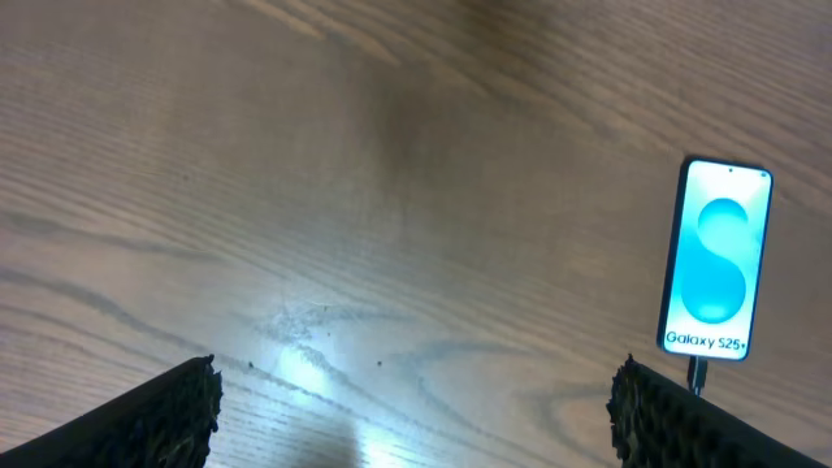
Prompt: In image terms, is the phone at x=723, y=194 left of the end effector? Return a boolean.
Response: false

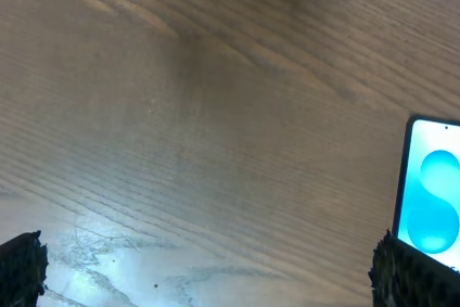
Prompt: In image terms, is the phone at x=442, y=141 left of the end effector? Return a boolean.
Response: false

